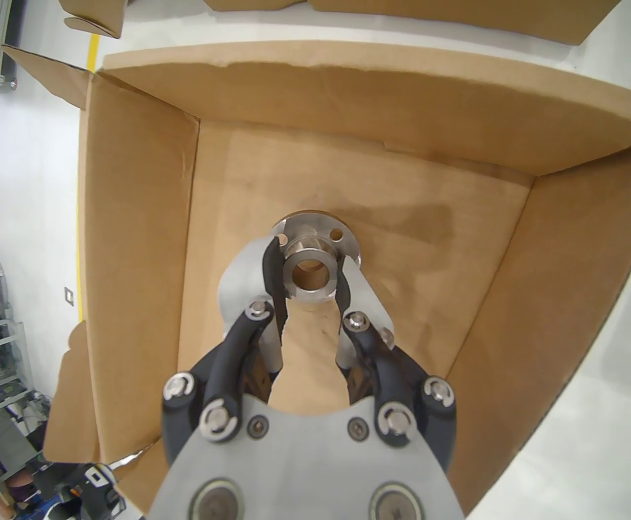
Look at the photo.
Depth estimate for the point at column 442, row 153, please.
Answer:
Around 10.9 centimetres
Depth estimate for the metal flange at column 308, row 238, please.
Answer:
Around 12.4 centimetres
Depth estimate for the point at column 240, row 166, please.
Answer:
Around 15.5 centimetres
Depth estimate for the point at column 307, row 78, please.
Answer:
Around 7.6 centimetres
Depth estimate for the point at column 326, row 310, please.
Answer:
Around 15.0 centimetres
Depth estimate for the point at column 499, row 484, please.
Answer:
Around 13.1 centimetres
